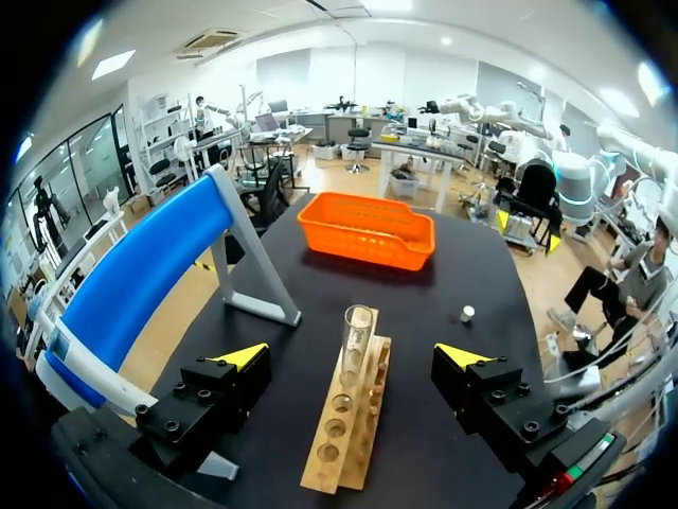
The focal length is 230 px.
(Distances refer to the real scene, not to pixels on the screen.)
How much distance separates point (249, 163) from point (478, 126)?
4504 mm

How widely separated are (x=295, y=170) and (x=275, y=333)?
295.3 cm

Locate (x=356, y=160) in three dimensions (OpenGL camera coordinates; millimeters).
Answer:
(105, 1590, -3155)

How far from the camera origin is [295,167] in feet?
9.380

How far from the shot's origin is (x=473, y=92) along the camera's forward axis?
313.6 cm

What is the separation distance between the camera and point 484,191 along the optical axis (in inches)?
112.37

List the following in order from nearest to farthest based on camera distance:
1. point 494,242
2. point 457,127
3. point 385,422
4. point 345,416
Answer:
point 345,416
point 385,422
point 494,242
point 457,127

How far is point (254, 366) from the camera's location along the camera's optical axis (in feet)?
0.274

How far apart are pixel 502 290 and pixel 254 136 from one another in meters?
1.997

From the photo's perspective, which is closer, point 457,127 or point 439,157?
point 439,157

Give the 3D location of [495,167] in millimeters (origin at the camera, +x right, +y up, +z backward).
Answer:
(2850, 1928, -3420)

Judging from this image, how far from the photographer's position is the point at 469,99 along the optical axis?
166.4cm

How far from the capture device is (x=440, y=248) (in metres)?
0.543

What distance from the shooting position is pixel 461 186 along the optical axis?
2961mm

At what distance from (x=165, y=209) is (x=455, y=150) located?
1822 millimetres

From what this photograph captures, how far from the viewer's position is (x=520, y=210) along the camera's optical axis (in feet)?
1.040

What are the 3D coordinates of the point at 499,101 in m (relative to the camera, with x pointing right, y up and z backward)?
(3.194, 3.502, -2.999)

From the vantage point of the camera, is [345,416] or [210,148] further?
[210,148]

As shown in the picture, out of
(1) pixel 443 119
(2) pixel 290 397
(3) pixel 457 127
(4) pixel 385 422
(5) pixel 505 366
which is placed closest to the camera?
(5) pixel 505 366

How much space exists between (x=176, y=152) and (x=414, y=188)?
9.450ft

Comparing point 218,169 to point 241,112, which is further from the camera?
point 241,112

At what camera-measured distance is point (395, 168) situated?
2.460 m

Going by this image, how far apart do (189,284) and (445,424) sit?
1826 millimetres
